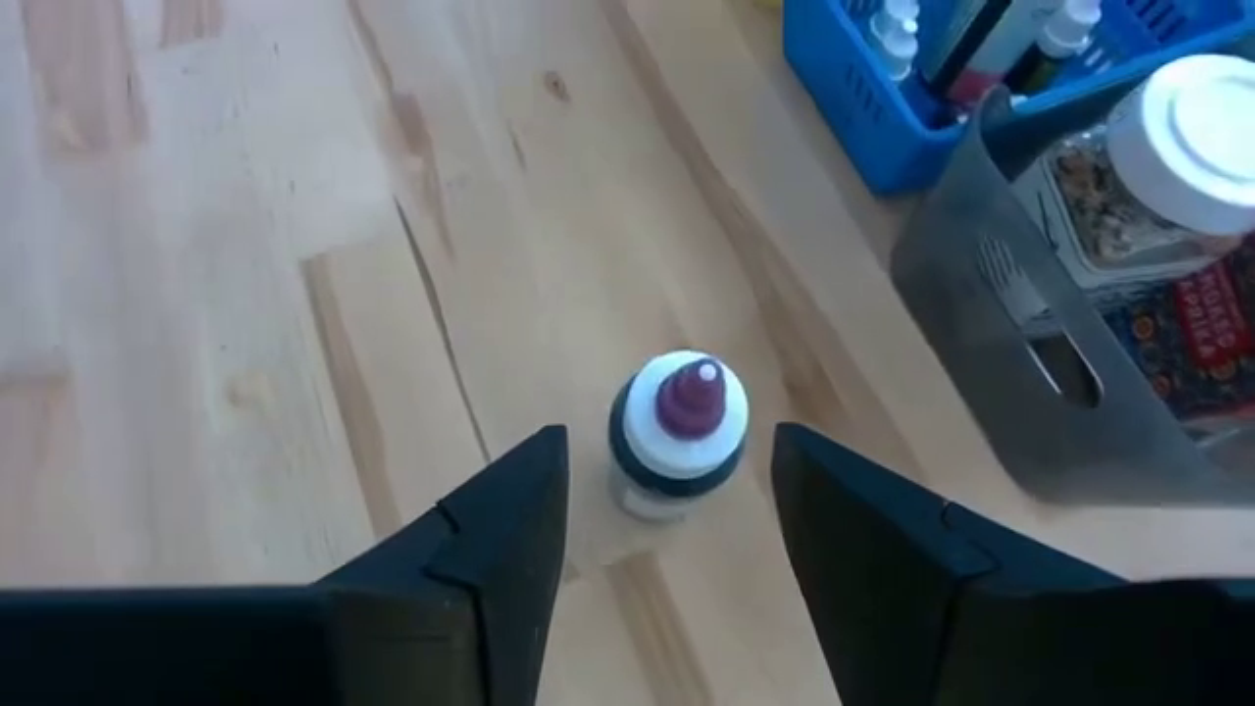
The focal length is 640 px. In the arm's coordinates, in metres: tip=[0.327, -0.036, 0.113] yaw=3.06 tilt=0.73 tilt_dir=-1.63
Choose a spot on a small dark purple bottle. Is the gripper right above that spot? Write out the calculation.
Small dark purple bottle: at (675, 436)
Going straight down, the gripper lands at: (672, 494)
Error right in the image ≈ 0.000 m
Error up in the image ≈ 0.010 m
Image right, in the arm's axes = (cos(yaw), sin(yaw)) = (cos(3.06), sin(3.06)) = (-0.997, 0.082)
Image up, in the arm's axes = (-sin(yaw), cos(yaw)) = (-0.082, -0.997)
Move = error right × image right + error up × image up = 0.000 × (-0.997, 0.082) + 0.010 × (-0.082, -0.997) = (-0.001, -0.010) m
Goal = tip + move = (0.327, -0.036) + (-0.001, -0.010) = (0.326, -0.046) m
Distance to move = √((-0.001)² + (-0.010)²) = 0.010 m
Lined up (within 0.02 m)? 0.010 < 0.02, so yes
